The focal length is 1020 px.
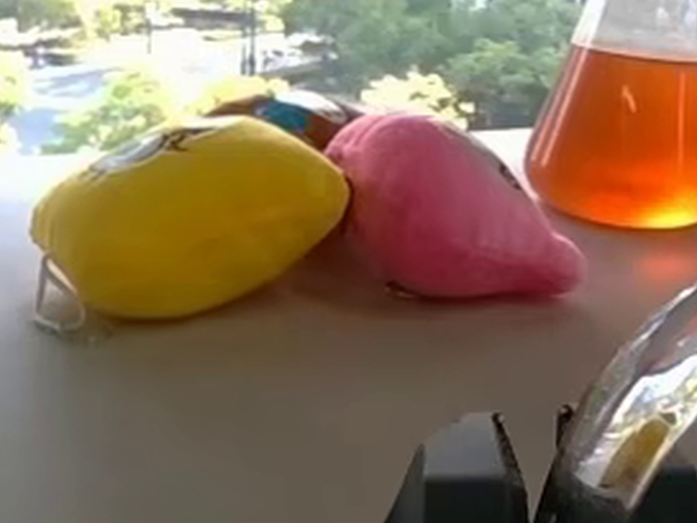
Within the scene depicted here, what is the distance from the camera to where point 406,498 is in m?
0.08

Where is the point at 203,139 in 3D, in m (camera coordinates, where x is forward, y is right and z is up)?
(0.332, -0.044, 0.038)

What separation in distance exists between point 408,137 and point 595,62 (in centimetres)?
13.9

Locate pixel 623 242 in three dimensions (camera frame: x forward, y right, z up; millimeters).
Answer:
(448, 123, 9)

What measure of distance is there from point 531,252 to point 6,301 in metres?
0.18

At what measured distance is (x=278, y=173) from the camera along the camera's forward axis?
0.33m

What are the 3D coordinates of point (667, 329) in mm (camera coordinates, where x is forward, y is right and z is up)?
(82, 26, -5)

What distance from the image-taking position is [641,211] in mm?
460

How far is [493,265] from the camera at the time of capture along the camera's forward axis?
353mm

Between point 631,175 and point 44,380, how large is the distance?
0.28m

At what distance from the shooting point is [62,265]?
318 millimetres

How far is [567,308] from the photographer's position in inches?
14.33

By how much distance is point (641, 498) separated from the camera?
74 millimetres

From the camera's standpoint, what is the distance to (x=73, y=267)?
0.32 m

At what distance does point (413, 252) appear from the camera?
1.135 feet
